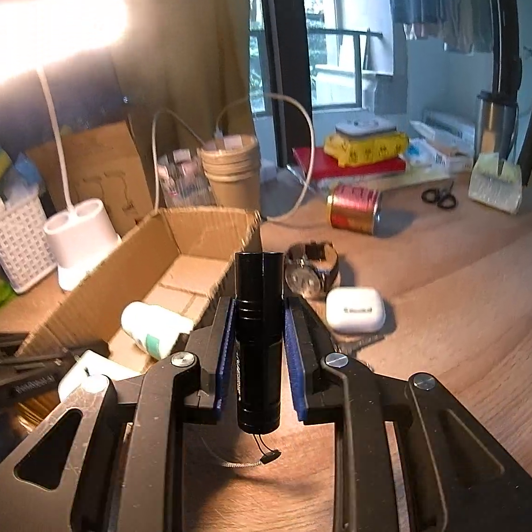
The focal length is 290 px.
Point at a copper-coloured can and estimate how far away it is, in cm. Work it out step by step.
Pixel: (351, 206)
Endpoints: (348, 229), (356, 186)
Span in pixels = √((356 - 348)² + (229 - 186)²) = 44 px
Real span ≈ 5.4 cm
Depth = focal length × real span / span in pixels = 290 × 5.4 / 44 = 35.6 cm
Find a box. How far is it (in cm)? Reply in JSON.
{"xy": [174, 261], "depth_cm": 33.8}
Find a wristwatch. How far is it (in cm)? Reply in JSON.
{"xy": [315, 276], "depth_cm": 26.2}
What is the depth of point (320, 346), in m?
0.085
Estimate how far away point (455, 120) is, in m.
1.749
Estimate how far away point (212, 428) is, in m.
0.175
